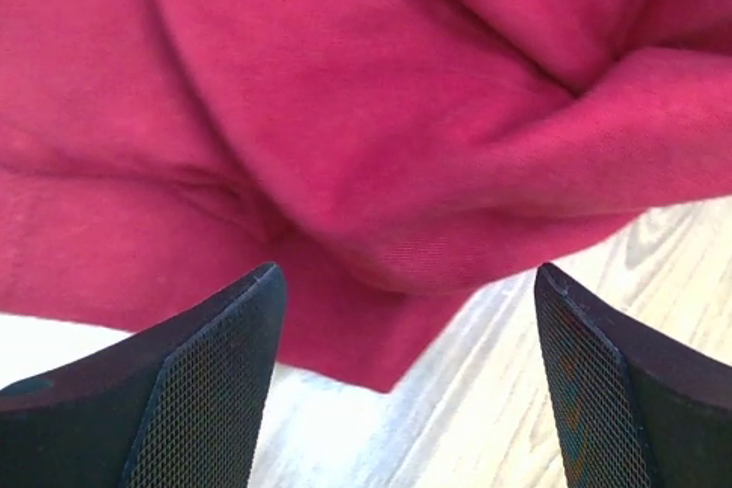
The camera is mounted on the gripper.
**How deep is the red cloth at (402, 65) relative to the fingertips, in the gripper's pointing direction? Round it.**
0.06 metres.

